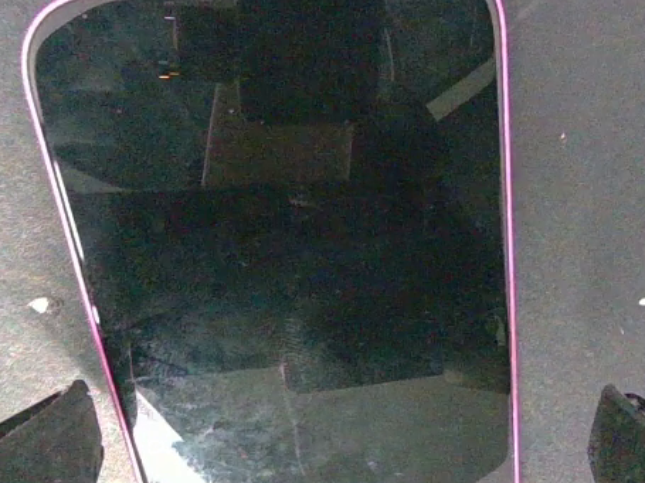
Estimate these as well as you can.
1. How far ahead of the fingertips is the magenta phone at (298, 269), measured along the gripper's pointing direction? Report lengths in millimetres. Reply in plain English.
Along the tool axis, the magenta phone at (298, 269) sits beyond the tool tip by 13mm.
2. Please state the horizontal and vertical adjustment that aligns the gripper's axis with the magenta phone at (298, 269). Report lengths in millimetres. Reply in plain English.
The sideways and vertical offset from the gripper's axis to the magenta phone at (298, 269) is 8mm to the left and 23mm up.
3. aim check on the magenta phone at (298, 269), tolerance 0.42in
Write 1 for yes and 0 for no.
0
